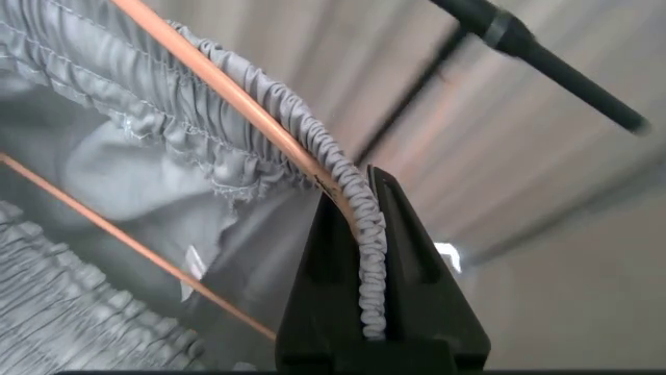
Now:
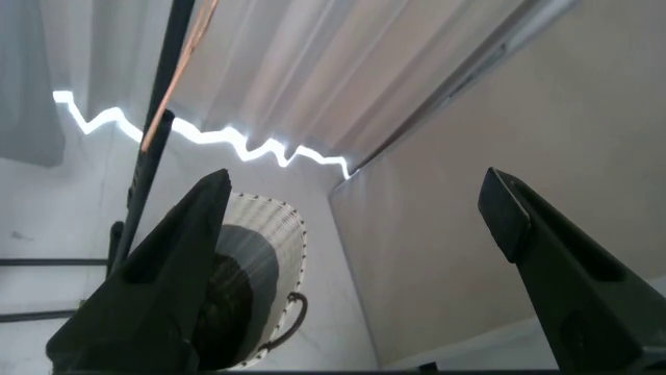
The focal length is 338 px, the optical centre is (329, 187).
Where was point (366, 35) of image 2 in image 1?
[509, 143]
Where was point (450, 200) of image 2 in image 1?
[584, 332]
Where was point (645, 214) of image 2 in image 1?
out of view
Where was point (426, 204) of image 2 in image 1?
[552, 328]
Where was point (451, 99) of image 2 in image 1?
[598, 219]
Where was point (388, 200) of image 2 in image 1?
[506, 310]
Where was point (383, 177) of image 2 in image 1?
[503, 283]
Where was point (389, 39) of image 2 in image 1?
[533, 148]
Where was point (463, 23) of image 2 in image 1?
[623, 143]
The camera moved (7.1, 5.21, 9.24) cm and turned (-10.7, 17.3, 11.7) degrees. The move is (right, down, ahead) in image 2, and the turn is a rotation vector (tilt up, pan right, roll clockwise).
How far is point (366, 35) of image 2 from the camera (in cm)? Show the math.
Same point in image 1: (509, 143)
Lens distortion: small
Without the rotation = (509, 143) rotated by (10.7, -17.3, -11.7) degrees = (381, 60)
Parallax in y = 60 − 35 = 25 px
Pixels from centre = 60 − 187 = -127 px
Depth = (focal length × move down − pixels from centre × move ahead) / parallax = (338 × 5.21 − (-127) × 9.24) / 25 = (1760.98 − (-1173.48)) / 25 = 2934.46 / 25 = 117.4 cm
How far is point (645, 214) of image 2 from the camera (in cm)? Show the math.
Same point in image 1: out of view, so can't triangulate
Estimated depth ≈ 77.3 cm
